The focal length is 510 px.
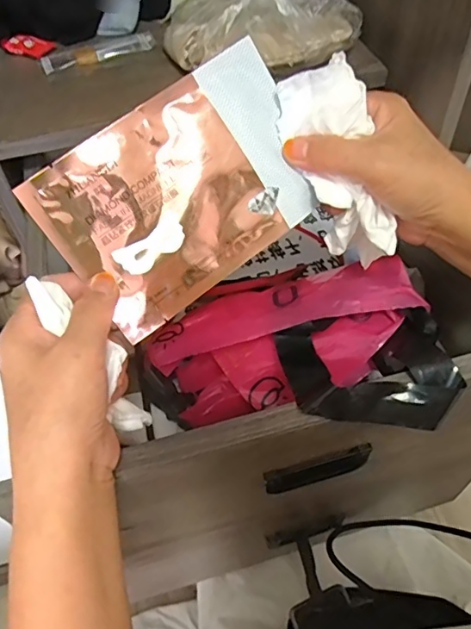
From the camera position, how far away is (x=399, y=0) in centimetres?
44.3

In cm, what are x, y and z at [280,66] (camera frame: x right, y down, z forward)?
(4.2, -23.0, 47.1)

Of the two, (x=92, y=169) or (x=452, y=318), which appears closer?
(x=92, y=169)

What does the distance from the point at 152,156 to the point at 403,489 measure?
1.231ft

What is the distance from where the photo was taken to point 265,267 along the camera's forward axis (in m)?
0.505

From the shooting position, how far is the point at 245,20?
0.467 meters

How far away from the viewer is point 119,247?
0.289 metres

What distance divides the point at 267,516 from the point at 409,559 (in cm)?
19.6

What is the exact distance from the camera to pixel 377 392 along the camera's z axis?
294 millimetres

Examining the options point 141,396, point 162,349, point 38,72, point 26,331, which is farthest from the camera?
point 38,72

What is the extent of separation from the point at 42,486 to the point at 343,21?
0.486 meters

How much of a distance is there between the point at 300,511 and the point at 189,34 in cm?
45.9

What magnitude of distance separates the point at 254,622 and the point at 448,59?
1.802 ft

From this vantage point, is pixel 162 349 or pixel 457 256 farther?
pixel 162 349

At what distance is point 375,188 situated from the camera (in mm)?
296

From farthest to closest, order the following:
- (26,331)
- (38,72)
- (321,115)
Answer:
(38,72) > (321,115) > (26,331)

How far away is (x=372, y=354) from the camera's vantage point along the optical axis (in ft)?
1.101

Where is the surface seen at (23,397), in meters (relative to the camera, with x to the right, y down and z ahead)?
(-0.099, 0.039, 0.240)

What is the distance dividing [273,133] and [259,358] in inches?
5.93

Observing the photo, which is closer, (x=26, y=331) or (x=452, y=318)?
(x=26, y=331)

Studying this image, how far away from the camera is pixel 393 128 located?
0.296 metres

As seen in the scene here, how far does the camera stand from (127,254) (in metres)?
0.290

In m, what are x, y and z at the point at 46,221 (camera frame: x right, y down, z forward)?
(-0.102, -0.051, 0.277)
